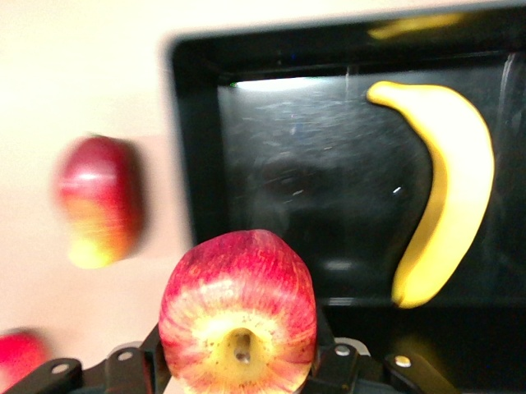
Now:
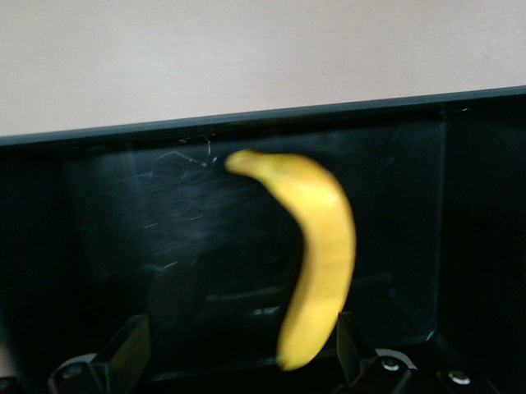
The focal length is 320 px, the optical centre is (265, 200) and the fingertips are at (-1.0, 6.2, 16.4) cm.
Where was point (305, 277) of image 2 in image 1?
[432, 211]
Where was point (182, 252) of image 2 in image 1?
[307, 182]
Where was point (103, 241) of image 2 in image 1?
[239, 164]
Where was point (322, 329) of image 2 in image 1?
[447, 264]
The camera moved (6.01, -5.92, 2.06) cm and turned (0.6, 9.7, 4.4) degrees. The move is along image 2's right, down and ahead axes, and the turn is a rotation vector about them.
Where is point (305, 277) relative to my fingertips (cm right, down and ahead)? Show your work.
In image 1: (432, 211)
Lens distortion: small
Without the rotation = (432, 211) rotated by (-0.6, -9.7, -4.4) degrees = (369, 204)
Parallax in y = 204 - 277 = -73 px
Pixels from centre = 204 - 200 = 4 px
Depth = (focal length * move down - pixels from centre * move ahead) / parallax = (320 * (-5.92) - 4 * 2.06) / (-73) = (-1894.4 - 8.24) / (-73) = -1902.64 / (-73) = 26.1 cm
Right of the camera = (x - centre x) * depth / focal length = (305 - 265) * 26.1 / 320 = 3.3 cm
Down from the camera = (y - centre y) * depth / focal length = (277 - 200) * 26.1 / 320 = 6.3 cm
Offset = (right, down, depth) - fingertips = (3.3, 6.3, 26.1) - (-1.0, 6.2, 16.4) = (4.3, 0.1, 9.7) cm
Is that point where the fingertips would close? no
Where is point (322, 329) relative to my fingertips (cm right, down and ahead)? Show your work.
In image 1: (447, 264)
Lens distortion: small
Without the rotation = (447, 264) rotated by (-0.6, -9.7, -4.4) degrees = (385, 251)
Parallax in y = 251 - 329 = -78 px
Pixels from centre = 251 - 200 = 51 px
Depth = (focal length * move down - pixels from centre * move ahead) / parallax = (320 * (-5.92) - 51 * 2.06) / (-78) = (-1894.4 - 105.06) / (-78) = -1999.46 / (-78) = 25.6 cm
Right of the camera = (x - centre x) * depth / focal length = (322 - 265) * 25.6 / 320 = 4.6 cm
Down from the camera = (y - centre y) * depth / focal length = (329 - 200) * 25.6 / 320 = 10.3 cm
Offset = (right, down, depth) - fingertips = (4.6, 10.3, 25.6) - (-1.0, 6.2, 16.4) = (5.6, 4.1, 9.2) cm
Is that point where the fingertips would close? no
